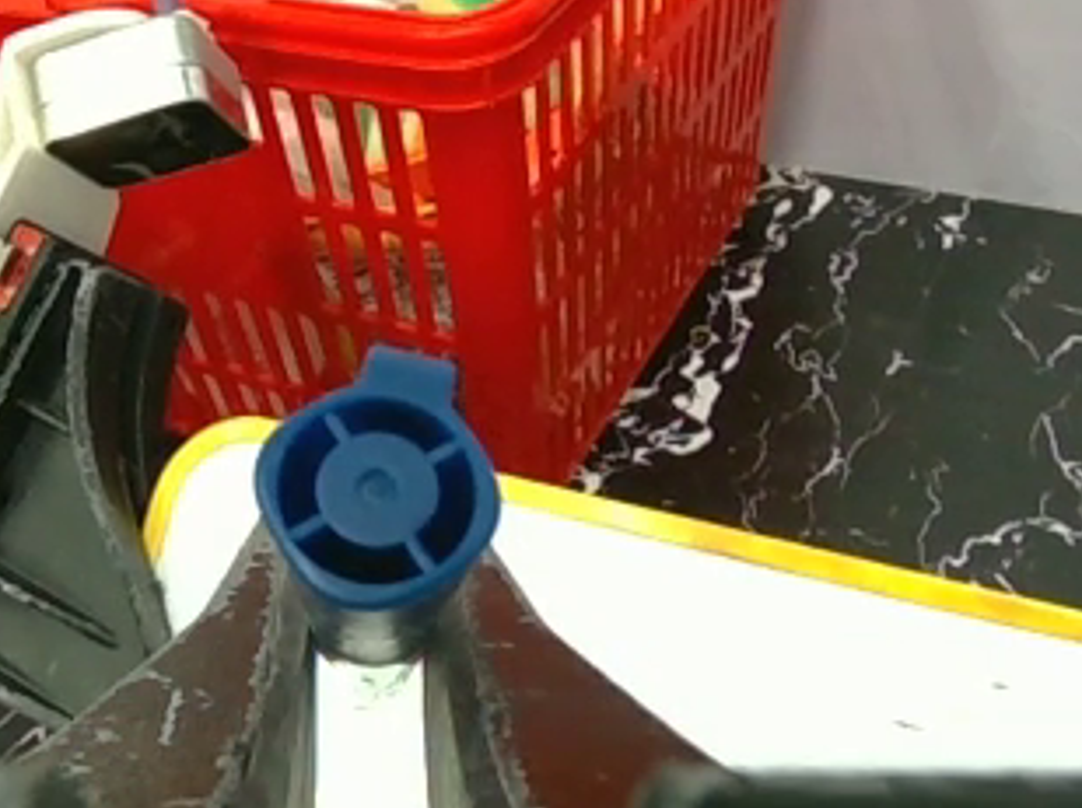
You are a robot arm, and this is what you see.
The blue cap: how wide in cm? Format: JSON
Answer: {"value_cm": 1.6}
